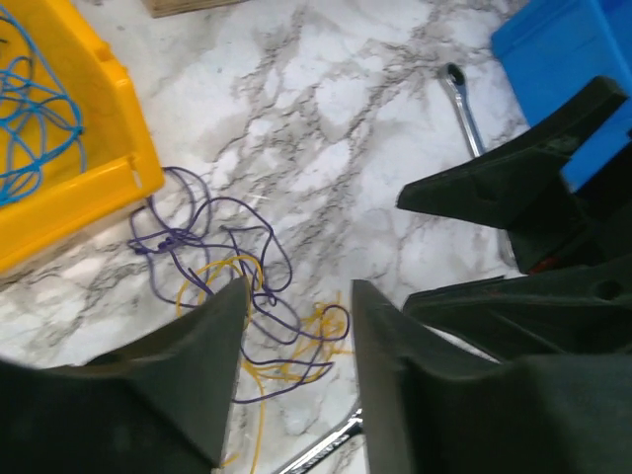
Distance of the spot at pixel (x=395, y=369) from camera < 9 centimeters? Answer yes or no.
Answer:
yes
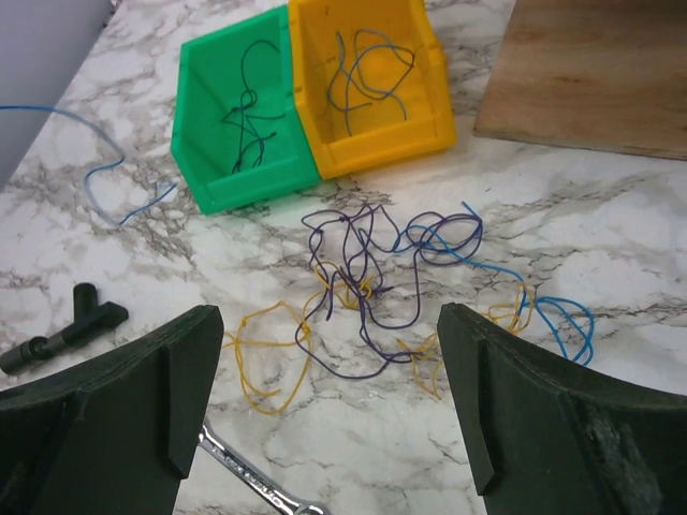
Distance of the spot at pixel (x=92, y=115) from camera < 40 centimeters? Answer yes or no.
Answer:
no
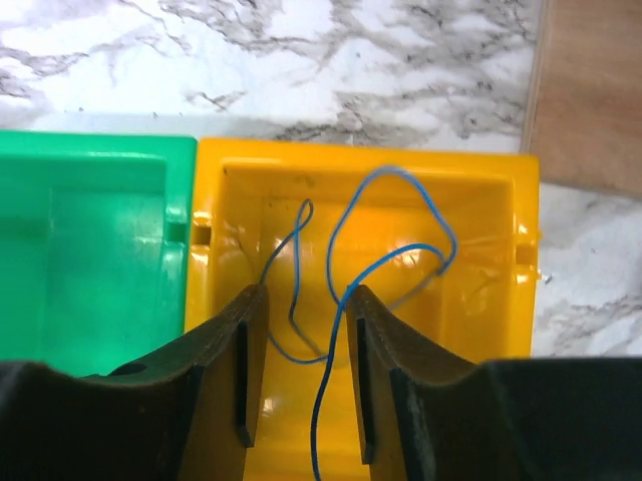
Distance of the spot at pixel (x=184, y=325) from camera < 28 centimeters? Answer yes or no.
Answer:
yes
